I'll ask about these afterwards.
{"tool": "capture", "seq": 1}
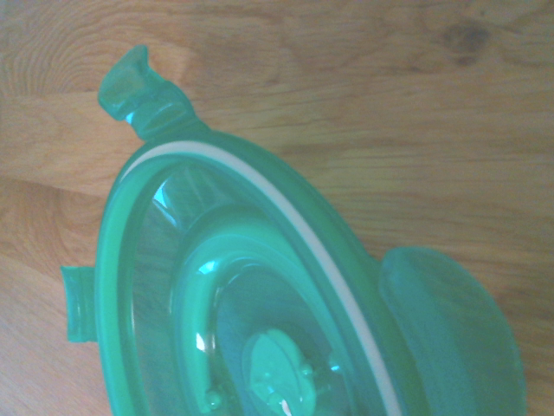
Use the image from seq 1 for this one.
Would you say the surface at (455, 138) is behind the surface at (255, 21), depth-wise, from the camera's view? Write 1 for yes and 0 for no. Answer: 0
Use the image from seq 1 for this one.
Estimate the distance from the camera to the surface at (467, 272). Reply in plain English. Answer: Measured from the camera, the surface at (467, 272) is 132 mm away.
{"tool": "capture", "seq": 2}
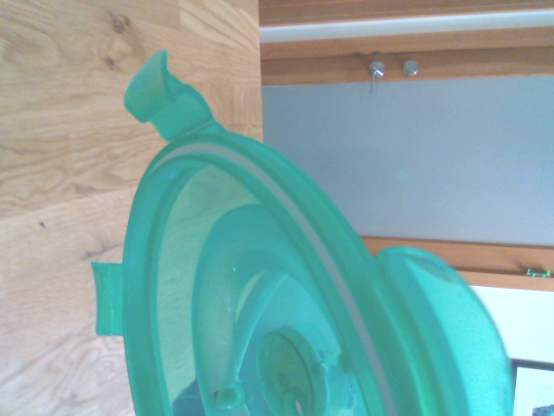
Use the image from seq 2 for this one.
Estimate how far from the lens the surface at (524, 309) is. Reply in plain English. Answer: Along the camera's viewing axis, the surface at (524, 309) is 2635 mm out.
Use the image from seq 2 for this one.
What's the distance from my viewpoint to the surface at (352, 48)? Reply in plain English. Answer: Relative to the camera, the surface at (352, 48) sits at a depth of 2809 mm.
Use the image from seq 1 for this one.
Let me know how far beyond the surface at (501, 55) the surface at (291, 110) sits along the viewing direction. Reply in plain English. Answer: Measured from the camera, the surface at (291, 110) sits behind the surface at (501, 55) by 45 mm.
